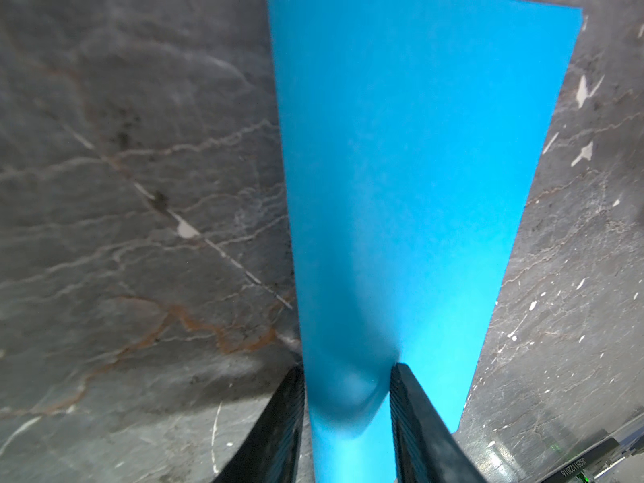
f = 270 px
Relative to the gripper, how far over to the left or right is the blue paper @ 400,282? For the blue paper @ 400,282: 2 centimeters right.
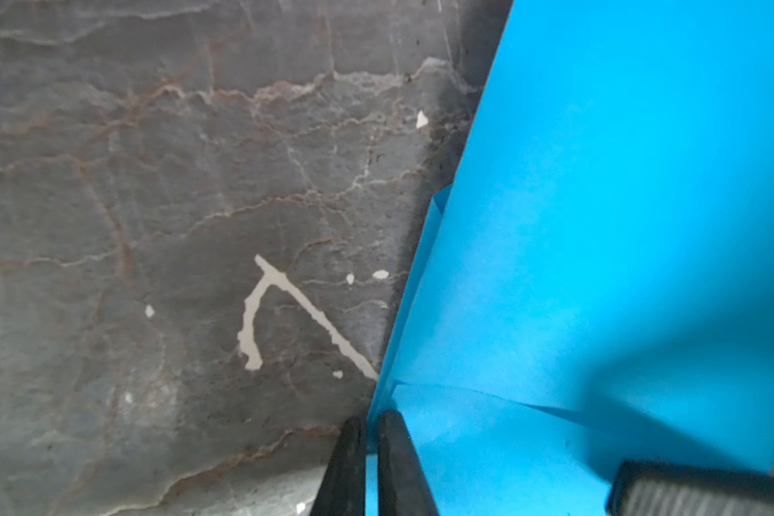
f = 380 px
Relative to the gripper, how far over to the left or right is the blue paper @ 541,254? For the blue paper @ 541,254: 4 centimeters right.
